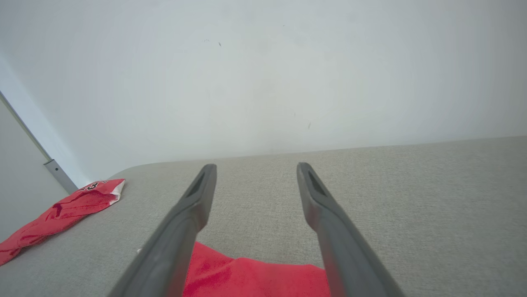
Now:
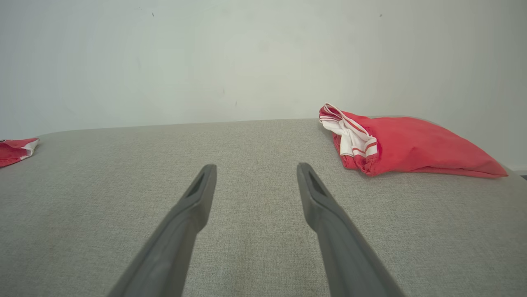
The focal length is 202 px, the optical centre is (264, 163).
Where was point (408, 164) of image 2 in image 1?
out of view
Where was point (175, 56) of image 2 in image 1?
[244, 84]
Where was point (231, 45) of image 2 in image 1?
[304, 64]
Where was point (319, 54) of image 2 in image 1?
[420, 60]
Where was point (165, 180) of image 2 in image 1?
[251, 255]
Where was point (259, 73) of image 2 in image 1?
[338, 91]
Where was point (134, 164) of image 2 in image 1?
[214, 224]
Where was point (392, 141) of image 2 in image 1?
out of view
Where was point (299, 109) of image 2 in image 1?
[390, 129]
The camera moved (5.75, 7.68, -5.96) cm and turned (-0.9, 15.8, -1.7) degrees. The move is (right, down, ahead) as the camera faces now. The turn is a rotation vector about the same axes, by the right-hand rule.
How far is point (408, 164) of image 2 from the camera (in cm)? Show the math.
In image 1: out of view, so can't triangulate
Depth by eye: about 25.3 cm
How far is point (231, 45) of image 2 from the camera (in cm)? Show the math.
In image 1: (304, 64)
Lens distortion: small
Without the rotation = (304, 64) rotated by (0.9, -15.8, 1.7) degrees = (251, 62)
Disparity in x = 251 - 231 = 20 px
Pixels from centre = 251 - 264 = -13 px
Depth = (focal length * move right - pixels from centre * move ahead) / disparity = (202 * 5.75 - (-13) * (-5.96)) / 20 = (1161.5 - 77.48) / 20 = 1084.02 / 20 = 54.2 cm
